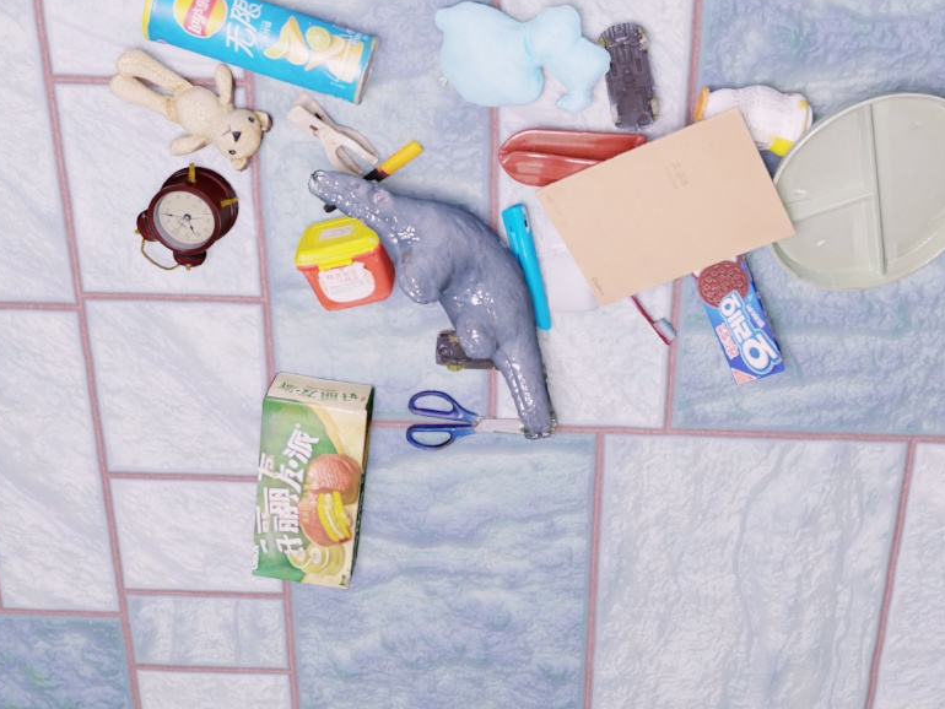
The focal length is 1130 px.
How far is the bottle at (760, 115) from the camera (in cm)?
109.5
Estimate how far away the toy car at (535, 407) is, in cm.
123.3
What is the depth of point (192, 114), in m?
1.071
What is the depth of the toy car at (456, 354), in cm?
121.1
